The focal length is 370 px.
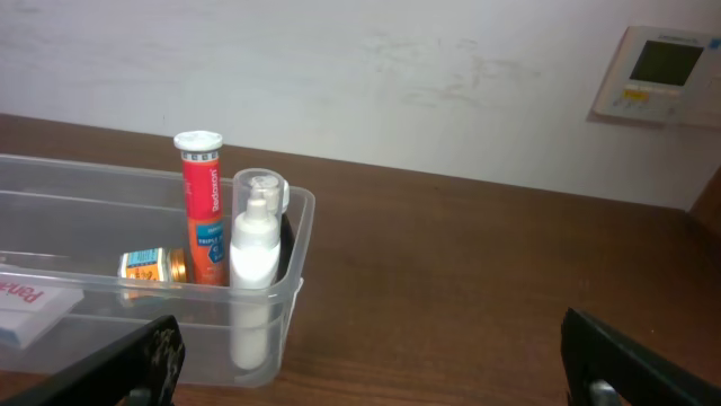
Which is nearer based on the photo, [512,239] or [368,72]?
[512,239]

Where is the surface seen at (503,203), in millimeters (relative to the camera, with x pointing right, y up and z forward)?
(223, -3, 560)

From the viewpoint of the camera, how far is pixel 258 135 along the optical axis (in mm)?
616

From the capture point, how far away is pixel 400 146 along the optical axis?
609 mm

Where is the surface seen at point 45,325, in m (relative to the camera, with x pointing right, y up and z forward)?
(-0.189, -0.075, 0.220)

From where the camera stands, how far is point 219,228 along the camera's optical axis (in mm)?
303

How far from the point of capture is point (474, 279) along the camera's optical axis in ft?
1.292

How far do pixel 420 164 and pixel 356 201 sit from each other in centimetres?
16.9

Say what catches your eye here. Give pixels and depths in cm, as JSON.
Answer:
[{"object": "orange tube", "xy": [204, 214], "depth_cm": 28.9}]

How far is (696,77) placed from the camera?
52.7 cm

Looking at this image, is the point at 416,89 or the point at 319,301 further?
the point at 416,89

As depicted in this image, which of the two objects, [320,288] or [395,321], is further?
[320,288]

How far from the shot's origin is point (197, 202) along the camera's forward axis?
28.3 cm

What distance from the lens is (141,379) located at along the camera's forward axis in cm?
7.5

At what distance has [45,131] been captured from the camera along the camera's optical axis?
58.2 cm

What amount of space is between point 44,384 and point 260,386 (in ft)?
0.736

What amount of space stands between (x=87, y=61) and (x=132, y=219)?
410mm

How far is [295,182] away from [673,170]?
616 millimetres
